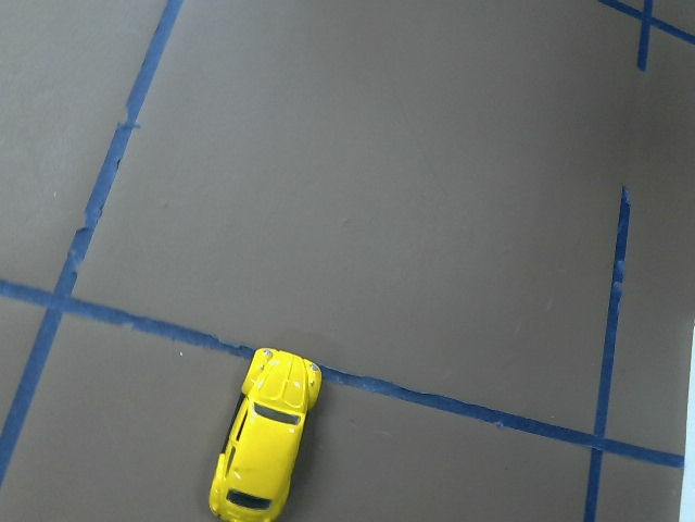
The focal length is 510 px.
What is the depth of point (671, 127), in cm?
45.5
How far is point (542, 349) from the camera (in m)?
0.39
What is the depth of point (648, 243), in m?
0.43
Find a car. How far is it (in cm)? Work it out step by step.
Position in the image: (250, 489)
Edges: (229, 428), (297, 449)
Size in the image = sqrt((297 - 229)^2 + (449 - 428)^2) = 71 px
True size ≈ 4.4 cm
Depth = focal length * true size / size in the image = 510 * 4.4 / 71 = 31.6 cm
